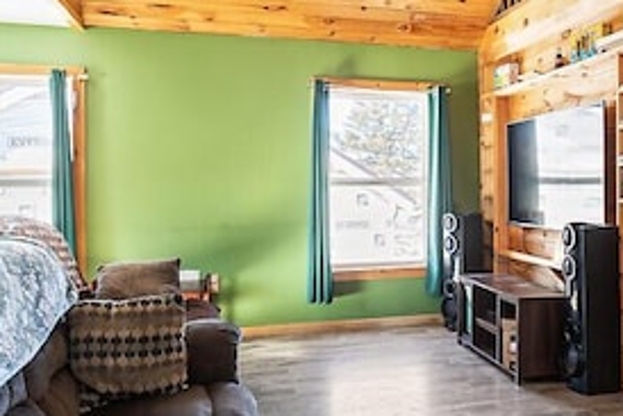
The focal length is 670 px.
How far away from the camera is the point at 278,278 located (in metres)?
5.91

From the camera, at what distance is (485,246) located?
19.1 feet

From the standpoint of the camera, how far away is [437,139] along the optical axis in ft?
19.4

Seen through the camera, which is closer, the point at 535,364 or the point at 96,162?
the point at 535,364

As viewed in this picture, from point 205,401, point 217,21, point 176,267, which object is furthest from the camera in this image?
point 217,21

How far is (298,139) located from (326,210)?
0.66 meters

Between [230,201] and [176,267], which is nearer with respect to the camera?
[176,267]

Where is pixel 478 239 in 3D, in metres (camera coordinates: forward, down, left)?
(5.66, 0.28, -1.46)

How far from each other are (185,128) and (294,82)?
97 centimetres

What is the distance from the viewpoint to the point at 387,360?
16.1ft

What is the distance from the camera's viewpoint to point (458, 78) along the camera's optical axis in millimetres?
6081

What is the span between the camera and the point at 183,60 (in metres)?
5.84

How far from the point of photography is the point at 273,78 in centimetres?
589

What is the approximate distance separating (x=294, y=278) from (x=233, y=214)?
0.74m

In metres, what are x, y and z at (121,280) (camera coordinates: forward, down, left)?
(3.82, 0.38, 0.95)

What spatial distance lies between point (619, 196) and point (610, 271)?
1.52 feet

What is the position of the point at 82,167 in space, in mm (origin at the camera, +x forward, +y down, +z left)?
(5750, -328, 1713)

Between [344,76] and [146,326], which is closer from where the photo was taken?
[146,326]

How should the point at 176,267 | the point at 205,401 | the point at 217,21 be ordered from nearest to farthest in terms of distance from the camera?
the point at 205,401 < the point at 176,267 < the point at 217,21

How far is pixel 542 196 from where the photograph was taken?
4792 millimetres

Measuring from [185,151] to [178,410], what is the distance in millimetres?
3514

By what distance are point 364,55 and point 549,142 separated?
1.99 metres

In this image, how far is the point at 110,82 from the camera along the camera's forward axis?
5.79m
